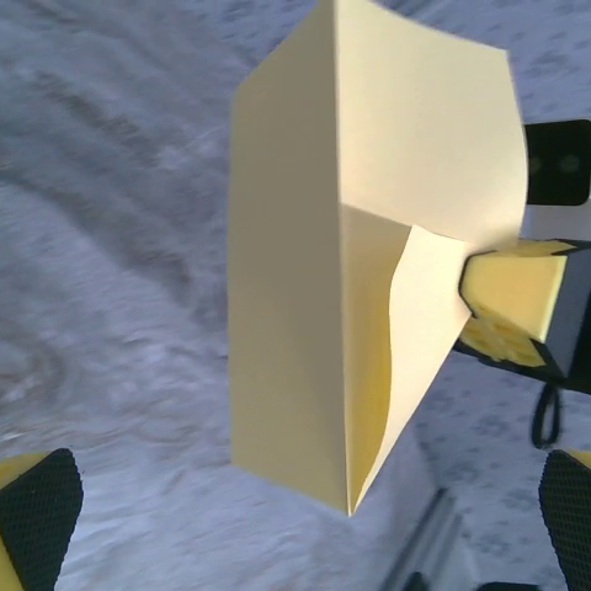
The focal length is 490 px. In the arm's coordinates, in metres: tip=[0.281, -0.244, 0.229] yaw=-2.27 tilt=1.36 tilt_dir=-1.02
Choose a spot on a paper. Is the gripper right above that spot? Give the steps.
Paper: at (379, 153)
Spot straight below the gripper: left of the picture
Offset right in the picture ≈ 0.016 m
Offset up in the picture ≈ 0.118 m
Picture right, in the arm's axes = (cos(yaw), sin(yaw)) = (cos(-2.27), sin(-2.27)) = (-0.644, -0.765)
Picture up, in the arm's axes = (-sin(yaw), cos(yaw)) = (0.765, -0.644)
Move = offset right × picture right + offset up × picture up = 0.016 × (-0.644, -0.765) + 0.118 × (0.765, -0.644) = (0.080, -0.088) m
New position = tip + move = (0.281, -0.244) + (0.080, -0.088) = (0.361, -0.332) m
Distance to move = √(0.080² + (-0.088)²) = 0.119 m
Lined up (within 0.02 m)? 0.119 ≥ 0.02, so no
